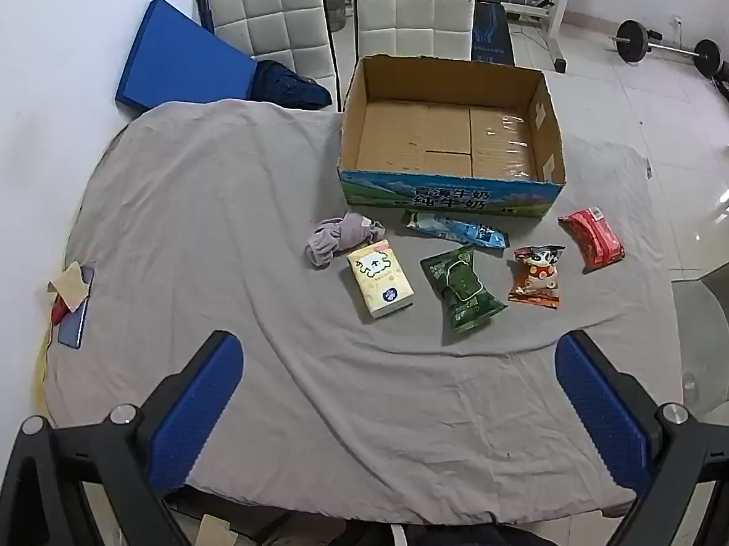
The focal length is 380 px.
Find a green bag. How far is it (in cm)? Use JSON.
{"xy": [460, 290], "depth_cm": 50.3}
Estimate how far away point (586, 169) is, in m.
0.639
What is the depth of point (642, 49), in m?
1.783
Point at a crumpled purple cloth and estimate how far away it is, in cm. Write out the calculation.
Position in the image: (337, 237)
Endpoints: (306, 253), (371, 220)
Size in the image = √((371 - 306)² + (253 - 220)²) = 73 px
Real size ≈ 10.7 cm
Distance = focal length · real size / size in the image = 380 · 10.7 / 73 = 55.7 cm
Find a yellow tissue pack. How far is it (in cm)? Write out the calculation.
Position in the image: (381, 279)
Endpoints: (366, 246), (395, 311)
Size in the image = √((395 - 366)² + (311 - 246)²) = 71 px
Real size ≈ 9.8 cm
Distance = focal length · real size / size in the image = 380 · 9.8 / 71 = 52.5 cm
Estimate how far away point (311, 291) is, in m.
0.527
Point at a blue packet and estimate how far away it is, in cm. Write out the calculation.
Position in the image: (457, 229)
Endpoints: (408, 220), (507, 242)
Size in the image = √((507 - 408)² + (242 - 220)²) = 101 px
Real size ≈ 15.6 cm
Distance = focal length · real size / size in the image = 380 · 15.6 / 101 = 58.7 cm
